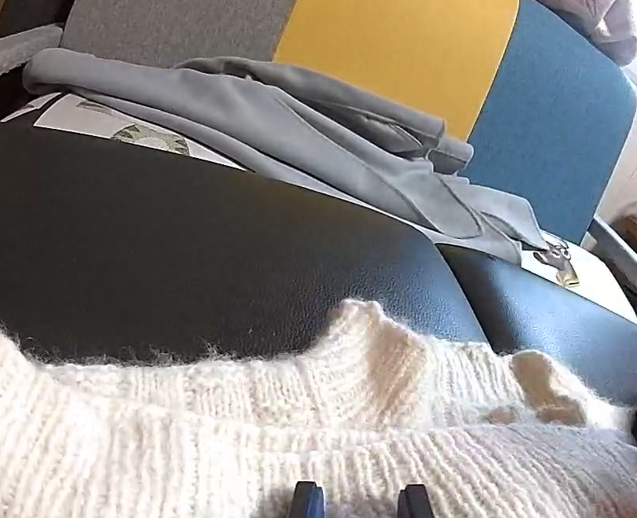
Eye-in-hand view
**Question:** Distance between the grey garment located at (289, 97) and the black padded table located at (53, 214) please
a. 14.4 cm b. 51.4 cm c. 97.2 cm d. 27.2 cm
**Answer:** b.

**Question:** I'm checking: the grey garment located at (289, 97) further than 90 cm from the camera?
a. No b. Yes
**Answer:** a.

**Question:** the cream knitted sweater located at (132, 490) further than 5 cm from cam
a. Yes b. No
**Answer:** a.

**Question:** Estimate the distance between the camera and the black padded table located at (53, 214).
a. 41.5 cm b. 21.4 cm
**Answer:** b.

